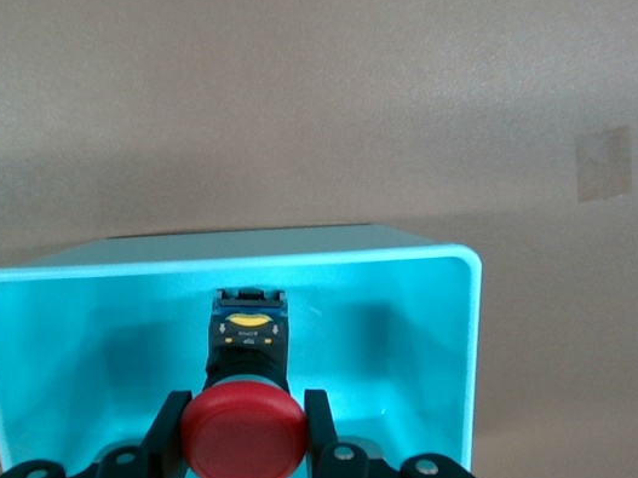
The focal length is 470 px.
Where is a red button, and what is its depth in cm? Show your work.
Pixel: (242, 428)
Opposite edges: (180, 436), (305, 436)
Apparent size = 305 - 180 = 125 px
Physical size ≈ 3.5 cm
Depth = focal length · physical size / apparent size = 470 · 3.5 / 125 = 13.2 cm
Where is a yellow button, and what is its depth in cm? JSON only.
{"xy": [247, 320], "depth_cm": 16.1}
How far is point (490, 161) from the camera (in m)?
0.20
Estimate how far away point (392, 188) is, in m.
0.20
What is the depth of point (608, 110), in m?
0.19
